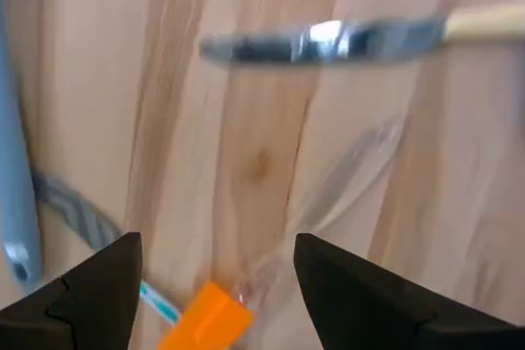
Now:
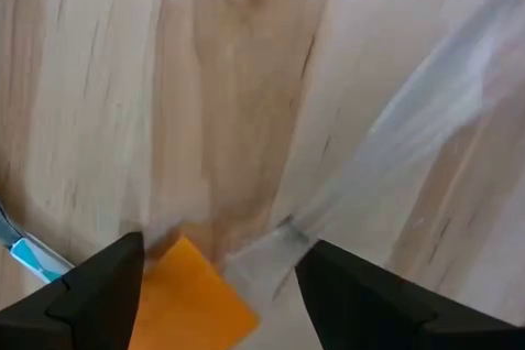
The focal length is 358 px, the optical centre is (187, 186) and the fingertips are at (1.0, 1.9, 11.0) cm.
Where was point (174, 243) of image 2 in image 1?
[207, 281]
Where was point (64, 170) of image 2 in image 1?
[169, 252]
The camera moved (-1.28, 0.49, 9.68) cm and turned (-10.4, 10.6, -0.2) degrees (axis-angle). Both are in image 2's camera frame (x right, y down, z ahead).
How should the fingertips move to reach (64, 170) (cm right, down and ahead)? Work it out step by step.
Match in image 1: (169, 252)
Lens distortion: small
Without the rotation = (169, 252) rotated by (10.4, -10.6, 0.2) degrees = (102, 187)
Shift in x = 102 - 64 = 38 px
Pixels from centre = 102 - 187 = -85 px
Depth = (focal length * move right - pixels from centre * move ahead) / shift = (358 * (-1.28) - (-85) * 9.68) / 38 = (-458.24 - (-822.8)) / 38 = 364.56 / 38 = 9.6 cm
Right of the camera = (x - centre x) * depth / focal length = (64 - 187) * 9.6 / 358 = -3.3 cm
Down from the camera = (y - centre y) * depth / focal length = (170 - 186) * 9.6 / 358 = -0.4 cm
Offset = (right, down, depth) - fingertips = (-3.3, -0.4, 9.6) - (1.0, 1.9, 11.0) = (-4.3, -2.3, -1.4) cm
Between the fingers? no
